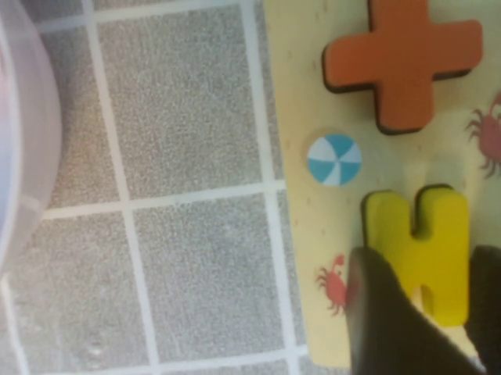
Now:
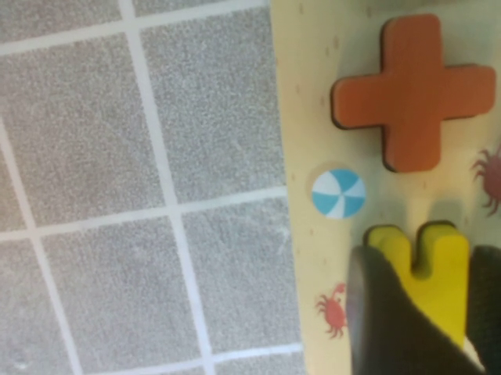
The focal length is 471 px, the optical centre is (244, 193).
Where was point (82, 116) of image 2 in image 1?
[188, 87]
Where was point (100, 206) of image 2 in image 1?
[195, 180]
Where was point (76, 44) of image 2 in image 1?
[190, 13]
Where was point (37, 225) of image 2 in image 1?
[131, 197]
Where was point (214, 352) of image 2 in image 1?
[298, 344]
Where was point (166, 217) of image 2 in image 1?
[261, 194]
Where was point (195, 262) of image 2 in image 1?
[288, 243]
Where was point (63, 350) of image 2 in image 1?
[140, 334]
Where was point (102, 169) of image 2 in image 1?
[202, 141]
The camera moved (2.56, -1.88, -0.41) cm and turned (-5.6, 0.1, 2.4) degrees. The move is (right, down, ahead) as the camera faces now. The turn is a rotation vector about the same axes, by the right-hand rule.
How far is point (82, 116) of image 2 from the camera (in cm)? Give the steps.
In image 1: (188, 87)
Lens distortion: small
Without the rotation = (188, 87) rotated by (5.6, -0.1, -2.4) degrees = (180, 40)
Parallax in x = 180 - 82 = 98 px
Pixels from centre = 180 - 244 = -64 px
Depth = (focal length * move right - pixels from centre * move ahead) / parallax = (471 * 2.56 - (-64) * (-0.41)) / 98 = (1205.76 - 26.24) / 98 = 1179.52 / 98 = 12.0 cm
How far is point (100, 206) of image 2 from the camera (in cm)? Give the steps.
In image 1: (195, 180)
Lens distortion: small
Without the rotation = (195, 180) rotated by (5.6, -0.1, -2.4) degrees = (192, 136)
Parallax in x = 192 - 100 = 92 px
Pixels from centre = 192 - 244 = -52 px
Depth = (focal length * move right - pixels from centre * move ahead) / parallax = (471 * 2.56 - (-52) * (-0.41)) / 92 = (1205.76 - 21.32) / 92 = 1184.44 / 92 = 12.9 cm
